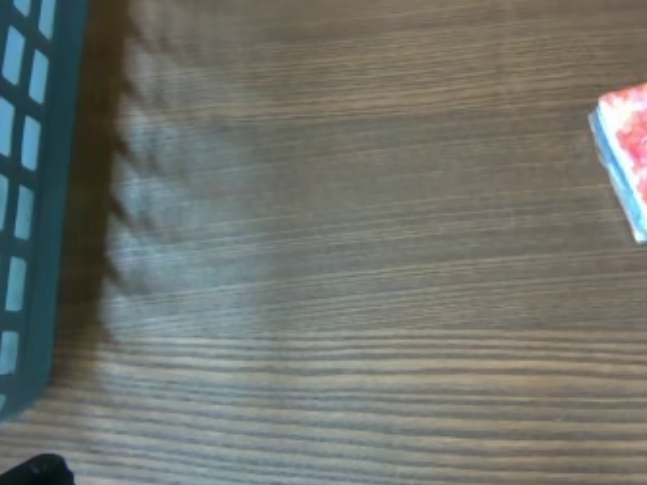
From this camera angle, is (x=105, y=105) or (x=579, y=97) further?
(x=105, y=105)

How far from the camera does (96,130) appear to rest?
0.392 m

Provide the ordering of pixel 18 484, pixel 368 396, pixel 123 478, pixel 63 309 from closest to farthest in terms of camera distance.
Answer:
pixel 18 484
pixel 368 396
pixel 123 478
pixel 63 309

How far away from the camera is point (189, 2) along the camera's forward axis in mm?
394

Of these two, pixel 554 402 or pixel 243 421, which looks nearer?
pixel 554 402

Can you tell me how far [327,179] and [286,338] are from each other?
0.090 m

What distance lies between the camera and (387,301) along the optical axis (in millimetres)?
333

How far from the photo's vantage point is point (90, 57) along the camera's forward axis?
402 mm

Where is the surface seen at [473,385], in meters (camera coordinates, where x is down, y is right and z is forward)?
(0.073, 0.077, 0.315)

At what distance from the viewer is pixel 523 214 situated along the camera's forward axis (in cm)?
32.5

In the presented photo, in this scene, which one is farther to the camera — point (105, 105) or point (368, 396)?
point (105, 105)

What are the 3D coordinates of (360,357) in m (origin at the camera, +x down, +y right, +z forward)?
(0.061, 0.020, 0.331)

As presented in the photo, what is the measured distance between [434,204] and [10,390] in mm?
235

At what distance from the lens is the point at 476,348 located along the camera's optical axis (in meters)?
0.318

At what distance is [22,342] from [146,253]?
78 millimetres

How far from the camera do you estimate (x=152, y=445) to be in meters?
0.348

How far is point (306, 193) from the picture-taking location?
0.355m

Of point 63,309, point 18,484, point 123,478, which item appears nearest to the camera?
point 18,484

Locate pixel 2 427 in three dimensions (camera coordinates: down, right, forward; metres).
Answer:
(0.105, -0.180, 0.370)

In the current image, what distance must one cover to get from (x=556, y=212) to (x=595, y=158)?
36mm

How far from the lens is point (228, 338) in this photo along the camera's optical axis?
0.349 meters

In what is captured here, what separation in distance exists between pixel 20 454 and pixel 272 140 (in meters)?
0.226

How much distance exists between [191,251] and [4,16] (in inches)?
5.65
